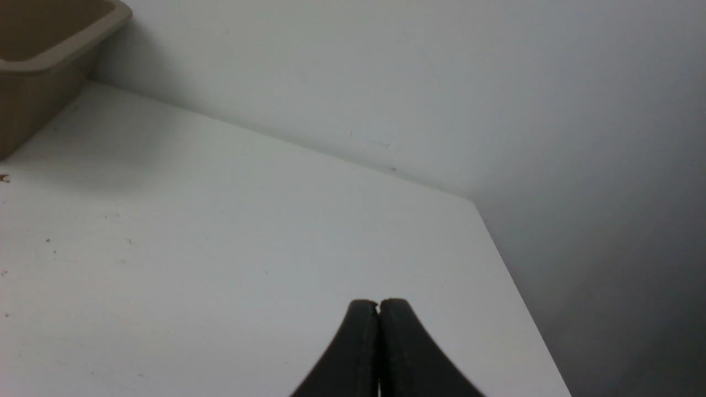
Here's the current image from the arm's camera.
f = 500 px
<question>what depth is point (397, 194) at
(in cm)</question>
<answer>58.9</answer>
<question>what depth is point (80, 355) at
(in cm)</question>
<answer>27.6</answer>
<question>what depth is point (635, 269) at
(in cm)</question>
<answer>74.9</answer>
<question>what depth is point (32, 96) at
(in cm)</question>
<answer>35.2</answer>
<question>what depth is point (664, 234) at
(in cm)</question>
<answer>71.8</answer>
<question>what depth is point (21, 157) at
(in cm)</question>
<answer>38.7</answer>
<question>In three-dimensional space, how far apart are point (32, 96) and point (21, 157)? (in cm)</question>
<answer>6.1</answer>
